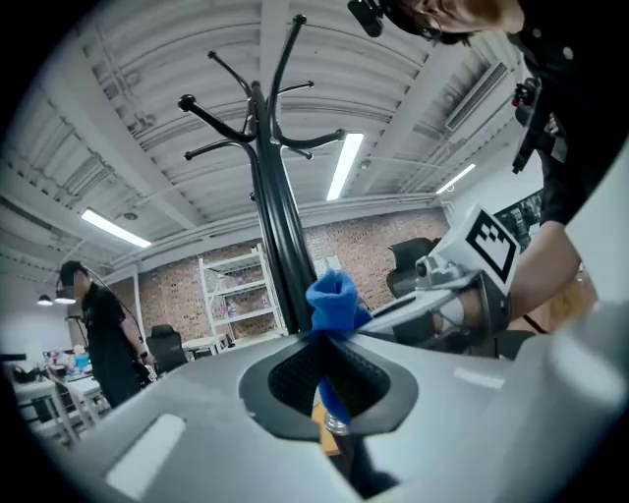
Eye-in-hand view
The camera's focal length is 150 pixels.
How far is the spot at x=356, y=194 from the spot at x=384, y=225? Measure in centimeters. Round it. Roughly 106 cm.
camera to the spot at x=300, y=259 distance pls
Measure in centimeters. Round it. Estimated at 14 cm.
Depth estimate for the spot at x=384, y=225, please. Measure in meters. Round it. The camera is 3.41 m from the spot at x=384, y=225.
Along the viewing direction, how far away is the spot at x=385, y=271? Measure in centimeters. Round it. Depth: 311 cm.
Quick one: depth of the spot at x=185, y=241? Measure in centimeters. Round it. About 224 cm from the camera.
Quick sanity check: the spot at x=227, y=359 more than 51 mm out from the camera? yes
